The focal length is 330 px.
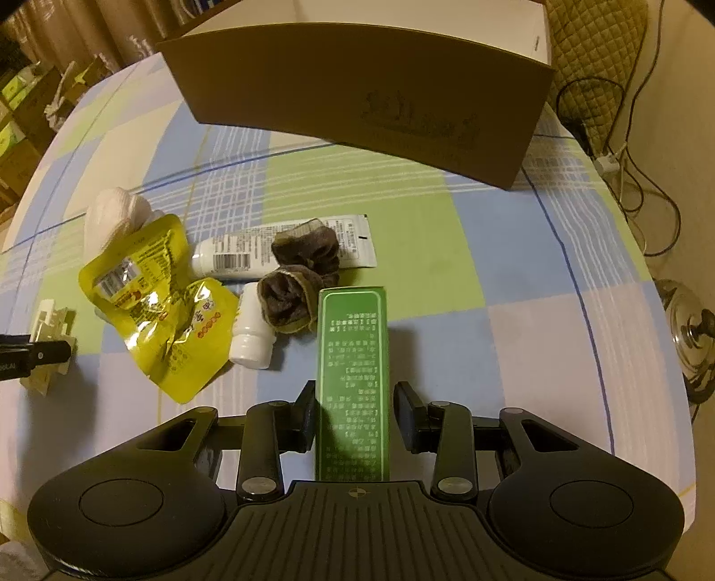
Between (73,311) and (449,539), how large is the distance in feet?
1.136

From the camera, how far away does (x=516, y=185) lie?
0.791 ft

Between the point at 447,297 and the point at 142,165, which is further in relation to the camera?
the point at 142,165

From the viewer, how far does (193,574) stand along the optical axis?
0.107 feet

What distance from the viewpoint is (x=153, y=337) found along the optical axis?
179 mm

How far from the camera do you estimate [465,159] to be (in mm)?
231

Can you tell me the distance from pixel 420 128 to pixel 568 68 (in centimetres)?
62.2

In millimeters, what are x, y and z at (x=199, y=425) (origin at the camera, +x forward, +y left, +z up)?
(79, 42, -31)

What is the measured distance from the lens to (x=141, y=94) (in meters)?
0.376

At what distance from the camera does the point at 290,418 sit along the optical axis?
0.096 m

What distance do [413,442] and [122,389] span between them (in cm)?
22.2

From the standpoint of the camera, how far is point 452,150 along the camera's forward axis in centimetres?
22.9

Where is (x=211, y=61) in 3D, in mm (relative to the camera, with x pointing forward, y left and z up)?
(216, 129, 220)

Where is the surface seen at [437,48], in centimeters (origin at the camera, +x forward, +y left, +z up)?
(15.2, -4.9, 15.6)

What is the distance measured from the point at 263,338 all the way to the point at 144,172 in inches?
10.53

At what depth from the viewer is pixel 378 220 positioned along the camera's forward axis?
238 millimetres

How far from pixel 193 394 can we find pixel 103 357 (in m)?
0.104

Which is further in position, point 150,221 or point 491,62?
point 150,221

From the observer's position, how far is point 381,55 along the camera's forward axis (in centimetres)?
17.1

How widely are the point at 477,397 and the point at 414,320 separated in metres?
0.061

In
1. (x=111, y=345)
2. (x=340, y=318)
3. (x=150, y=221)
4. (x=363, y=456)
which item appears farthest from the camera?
(x=111, y=345)

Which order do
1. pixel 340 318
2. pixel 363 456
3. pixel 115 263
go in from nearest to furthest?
pixel 363 456 < pixel 340 318 < pixel 115 263

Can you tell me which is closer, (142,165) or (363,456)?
(363,456)
